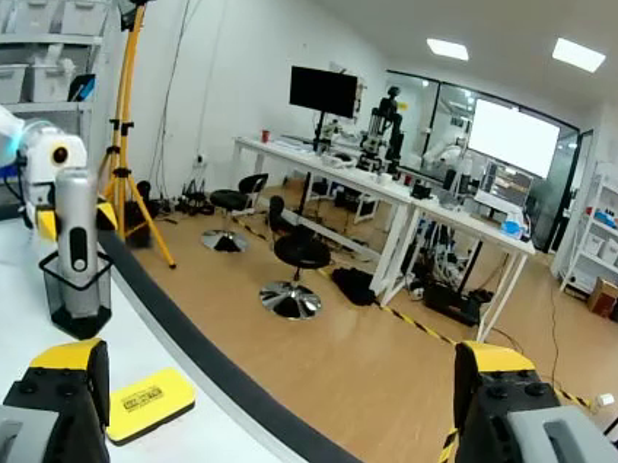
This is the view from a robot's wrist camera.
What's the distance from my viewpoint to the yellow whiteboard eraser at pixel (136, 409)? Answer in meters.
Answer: 0.232
